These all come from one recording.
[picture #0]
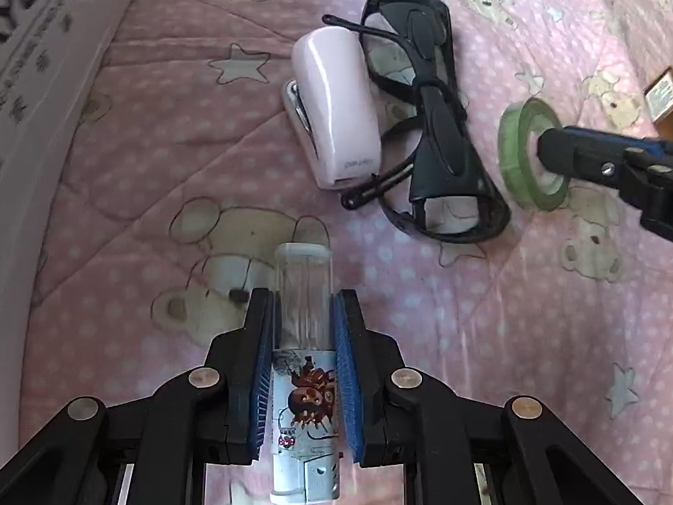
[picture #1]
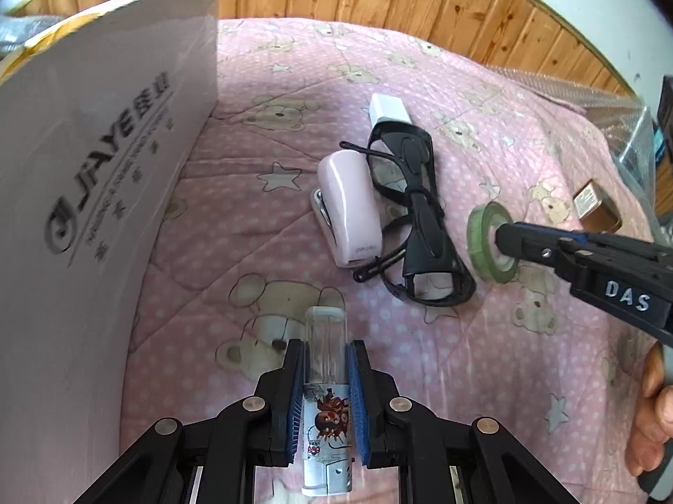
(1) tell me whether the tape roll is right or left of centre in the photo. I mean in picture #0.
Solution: right
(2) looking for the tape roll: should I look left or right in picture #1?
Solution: right
